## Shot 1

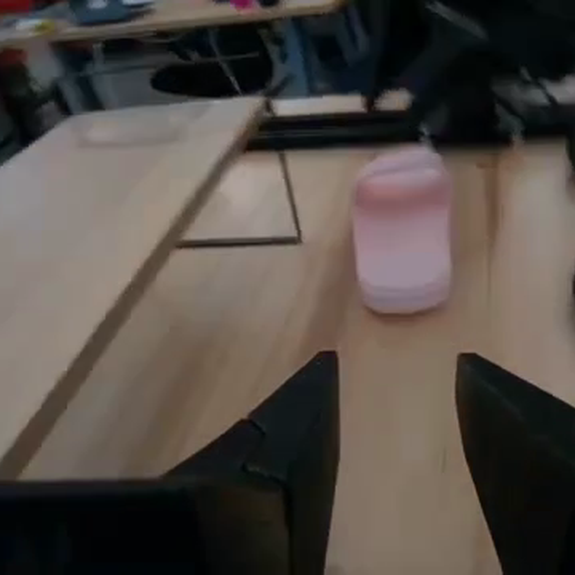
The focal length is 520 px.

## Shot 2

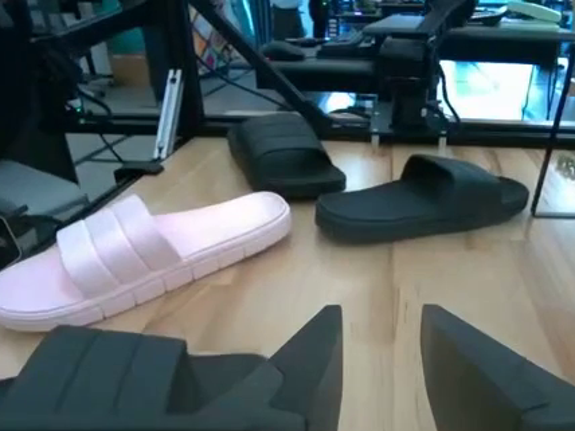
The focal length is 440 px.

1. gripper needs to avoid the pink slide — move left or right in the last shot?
right
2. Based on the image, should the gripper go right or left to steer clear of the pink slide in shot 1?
left
